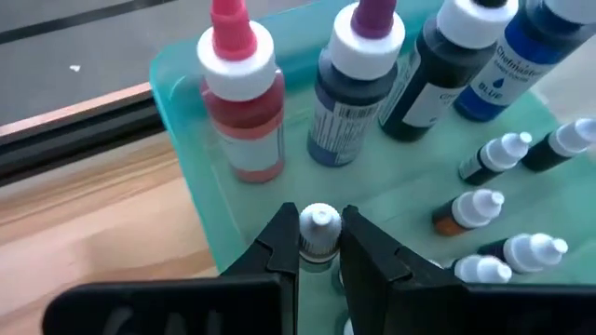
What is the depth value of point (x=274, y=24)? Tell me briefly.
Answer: Roughly 0.181 m.
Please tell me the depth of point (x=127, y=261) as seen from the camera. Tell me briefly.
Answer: Roughly 0.167 m.
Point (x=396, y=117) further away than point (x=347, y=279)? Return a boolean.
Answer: True
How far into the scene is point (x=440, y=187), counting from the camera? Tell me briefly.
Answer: Approximately 0.189 m.
